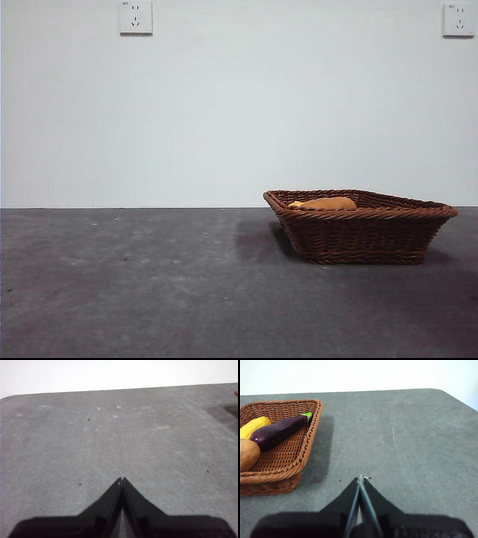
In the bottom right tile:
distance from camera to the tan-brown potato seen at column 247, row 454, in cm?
~26 cm
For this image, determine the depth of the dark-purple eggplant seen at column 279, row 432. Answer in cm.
~34 cm
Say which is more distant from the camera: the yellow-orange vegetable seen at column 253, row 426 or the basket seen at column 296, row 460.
the yellow-orange vegetable
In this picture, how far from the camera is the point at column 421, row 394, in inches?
~26 in
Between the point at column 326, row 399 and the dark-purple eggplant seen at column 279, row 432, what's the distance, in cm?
~34 cm
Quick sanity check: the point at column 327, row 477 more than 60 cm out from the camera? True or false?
false
